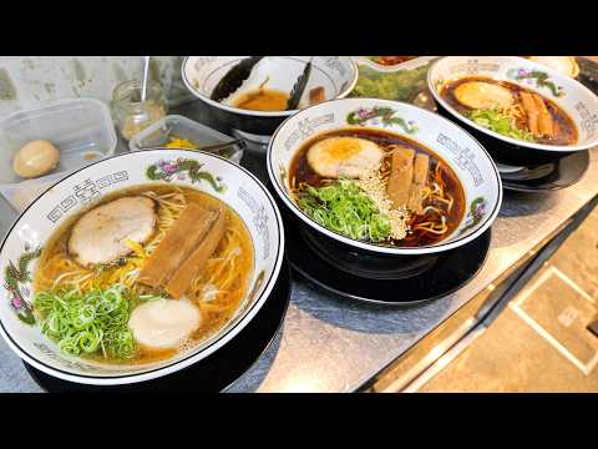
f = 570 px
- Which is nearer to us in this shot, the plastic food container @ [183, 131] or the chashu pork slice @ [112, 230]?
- The chashu pork slice
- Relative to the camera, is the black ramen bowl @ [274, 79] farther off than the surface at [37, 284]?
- Yes
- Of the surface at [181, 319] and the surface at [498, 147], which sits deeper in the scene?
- The surface at [498, 147]
